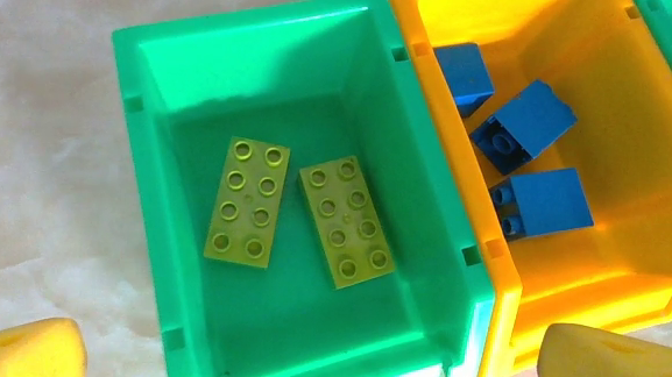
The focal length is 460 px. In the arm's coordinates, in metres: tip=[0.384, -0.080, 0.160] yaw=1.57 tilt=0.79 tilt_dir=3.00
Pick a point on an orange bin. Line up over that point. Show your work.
Orange bin: at (624, 279)
Going straight down, the gripper lands at: (269, 338)
Error right in the picture ≈ 0.180 m
Error up in the picture ≈ 0.029 m
Picture right, in the arm's axes = (cos(yaw), sin(yaw)) = (cos(1.57), sin(1.57)) = (0.001, 1.000)
Picture up, in the arm's axes = (-sin(yaw), cos(yaw)) = (-1.000, 0.001)
Move = error right × picture right + error up × picture up = 0.180 × (0.001, 1.000) + 0.029 × (-1.000, 0.001) = (-0.029, 0.180) m
New position = tip + move = (0.384, -0.080) + (-0.029, 0.180) = (0.355, 0.100) m
Distance to move = √((-0.029)² + 0.180²) = 0.182 m
Lined up before moving (within 0.02 m)? 0.182 ≥ 0.02, so no
